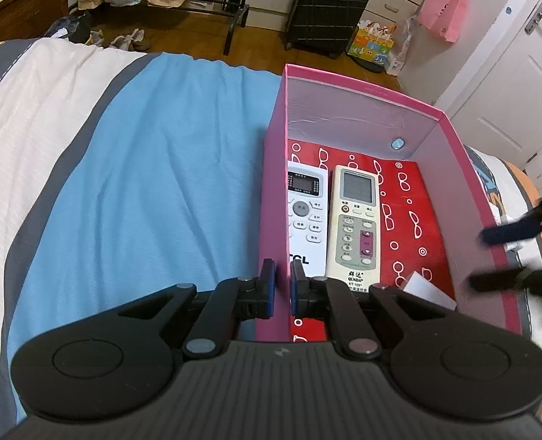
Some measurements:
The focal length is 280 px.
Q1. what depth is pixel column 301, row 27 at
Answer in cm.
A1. Approximately 118 cm.

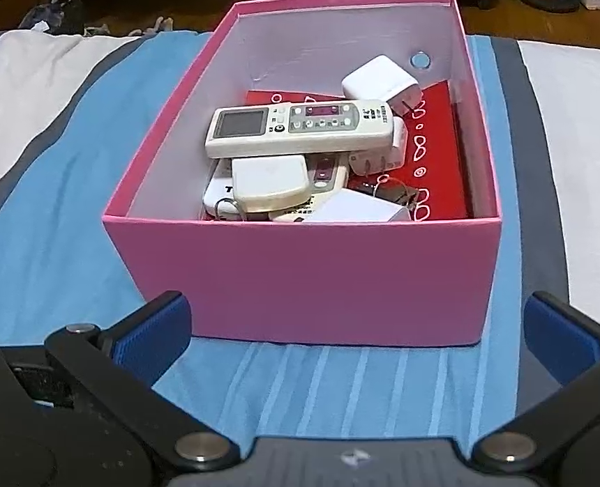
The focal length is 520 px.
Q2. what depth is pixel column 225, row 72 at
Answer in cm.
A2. Approximately 43 cm.

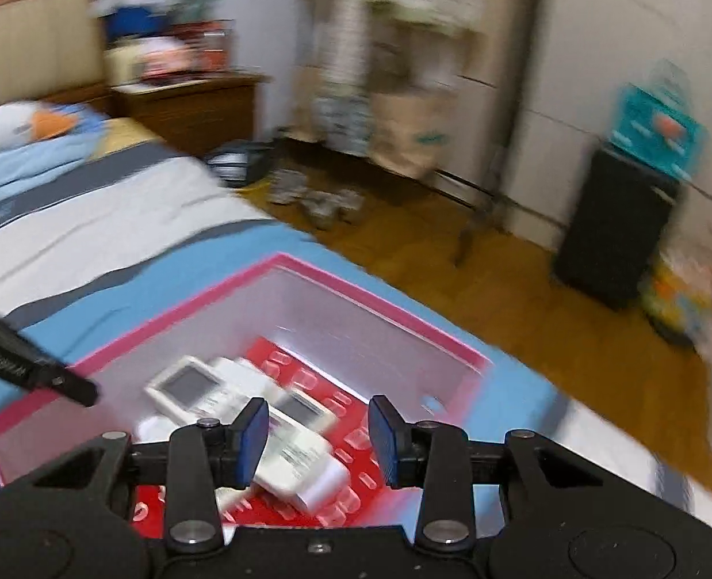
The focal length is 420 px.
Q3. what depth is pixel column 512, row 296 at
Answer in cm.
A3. Approximately 135 cm.

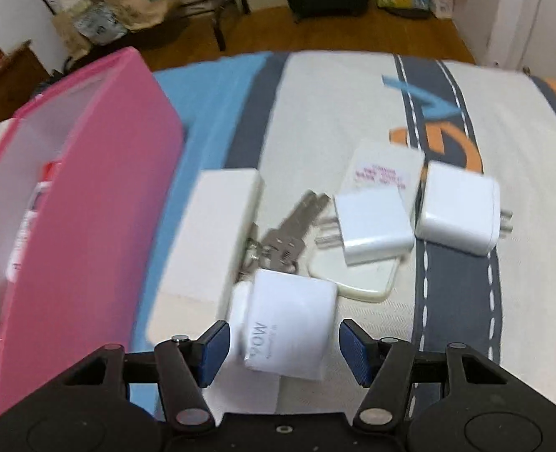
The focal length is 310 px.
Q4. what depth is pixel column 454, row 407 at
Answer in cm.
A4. Approximately 5 cm.

